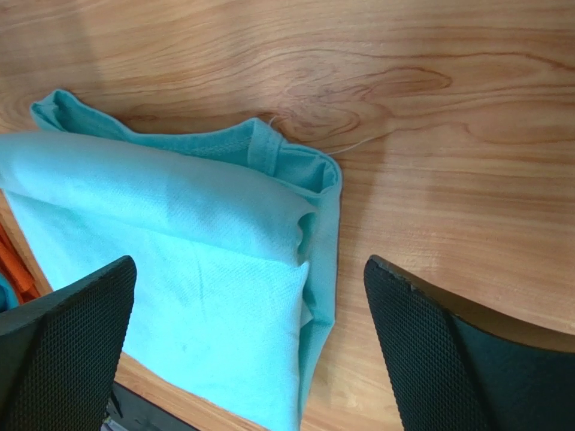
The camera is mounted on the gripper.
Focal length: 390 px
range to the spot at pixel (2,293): 0.456 meters.
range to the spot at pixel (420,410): 0.103 meters.
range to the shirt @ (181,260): 0.213 meters.
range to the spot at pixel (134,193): 0.171 meters.
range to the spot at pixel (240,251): 0.161 meters.
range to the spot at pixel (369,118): 0.164 meters.
